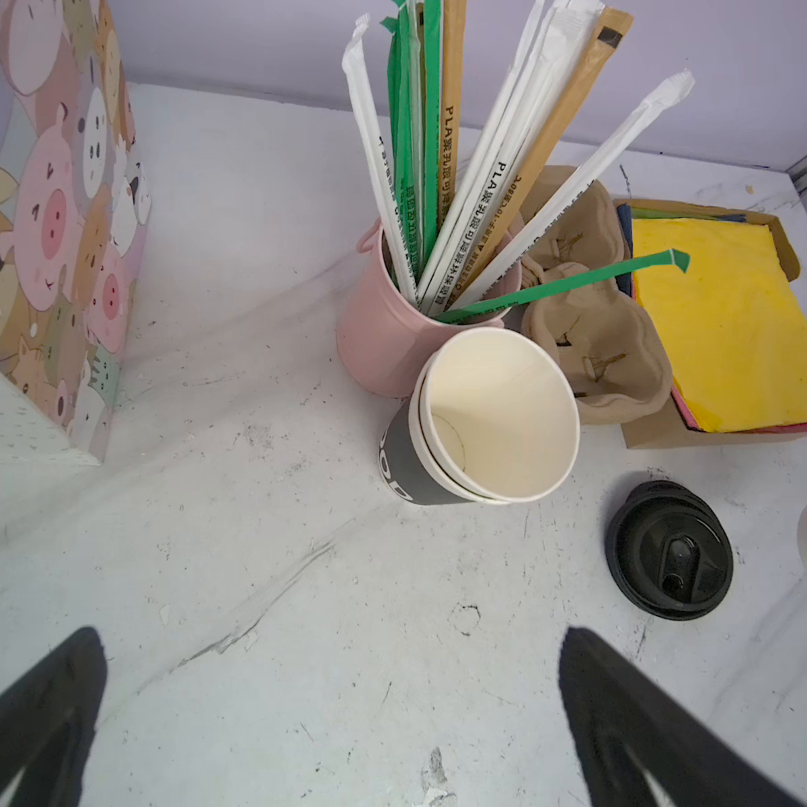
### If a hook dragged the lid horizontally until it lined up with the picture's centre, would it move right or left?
left

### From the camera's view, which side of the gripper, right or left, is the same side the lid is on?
right

